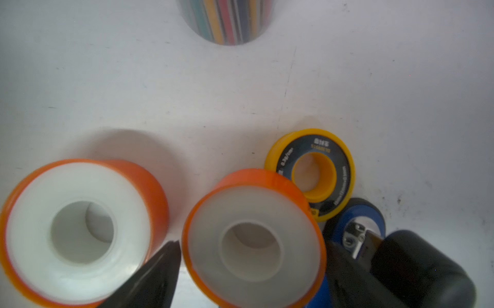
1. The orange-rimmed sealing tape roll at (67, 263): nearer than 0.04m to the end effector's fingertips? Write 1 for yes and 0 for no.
0
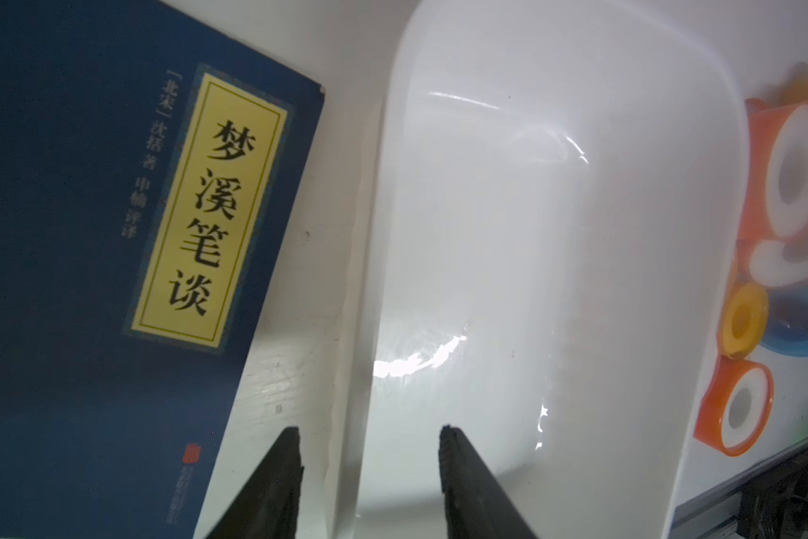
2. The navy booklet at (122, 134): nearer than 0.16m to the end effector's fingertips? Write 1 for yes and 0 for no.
1
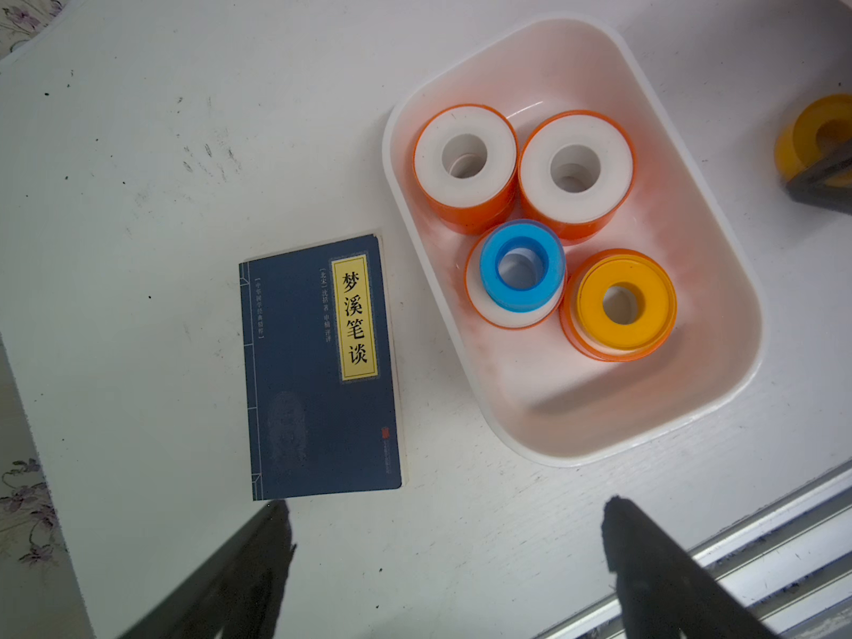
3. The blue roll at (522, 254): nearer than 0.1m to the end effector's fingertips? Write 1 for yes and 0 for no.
0
